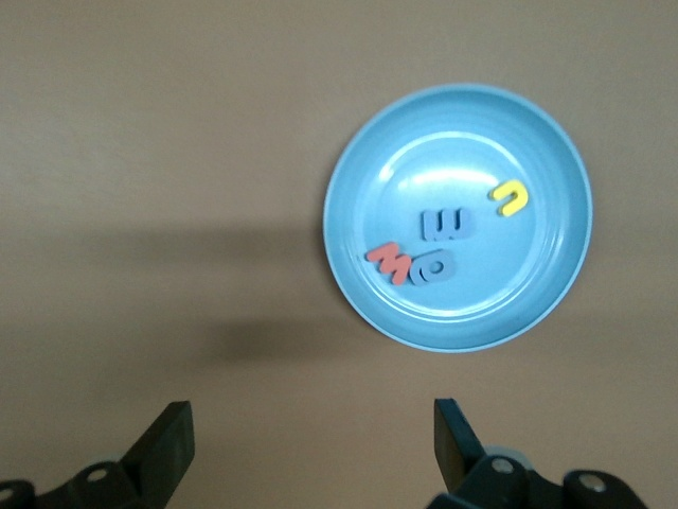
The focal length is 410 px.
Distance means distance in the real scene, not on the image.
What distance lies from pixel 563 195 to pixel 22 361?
0.462 metres

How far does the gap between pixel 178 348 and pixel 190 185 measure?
13.6 centimetres

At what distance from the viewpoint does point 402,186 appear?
316 mm

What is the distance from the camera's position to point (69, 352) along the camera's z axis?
346 millimetres

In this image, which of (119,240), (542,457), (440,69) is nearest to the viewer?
(440,69)

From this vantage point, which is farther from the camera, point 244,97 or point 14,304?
point 14,304

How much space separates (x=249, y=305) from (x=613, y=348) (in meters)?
0.304

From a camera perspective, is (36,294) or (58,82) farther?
(36,294)

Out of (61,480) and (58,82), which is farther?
(61,480)

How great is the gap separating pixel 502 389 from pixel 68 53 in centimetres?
43.6

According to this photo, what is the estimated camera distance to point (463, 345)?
316 mm

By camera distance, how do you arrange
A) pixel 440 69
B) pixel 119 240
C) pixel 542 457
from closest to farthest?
pixel 440 69 < pixel 119 240 < pixel 542 457

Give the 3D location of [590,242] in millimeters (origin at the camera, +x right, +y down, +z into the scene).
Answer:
(199, -11, 324)

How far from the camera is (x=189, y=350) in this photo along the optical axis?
1.128ft

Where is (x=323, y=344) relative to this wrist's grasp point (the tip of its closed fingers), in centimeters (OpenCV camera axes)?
(-0.4, 1.3, 17.7)

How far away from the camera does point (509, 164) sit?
1.023 feet

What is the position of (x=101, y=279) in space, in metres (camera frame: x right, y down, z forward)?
(-0.198, 0.019, 0.335)

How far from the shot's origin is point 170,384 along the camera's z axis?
0.349 metres

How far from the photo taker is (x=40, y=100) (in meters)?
0.314

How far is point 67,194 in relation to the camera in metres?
0.325

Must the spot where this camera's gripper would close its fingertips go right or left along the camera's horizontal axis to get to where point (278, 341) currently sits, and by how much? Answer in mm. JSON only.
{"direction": "left", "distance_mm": 42}

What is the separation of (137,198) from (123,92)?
81 millimetres

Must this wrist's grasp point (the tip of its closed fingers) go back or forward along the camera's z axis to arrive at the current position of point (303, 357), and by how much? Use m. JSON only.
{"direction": "forward", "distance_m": 0.180}

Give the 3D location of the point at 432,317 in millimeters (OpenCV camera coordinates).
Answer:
(73, 49, 326)

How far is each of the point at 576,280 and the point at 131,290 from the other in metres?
0.364

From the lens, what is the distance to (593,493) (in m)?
0.091

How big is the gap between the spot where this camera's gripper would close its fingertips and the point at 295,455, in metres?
0.227
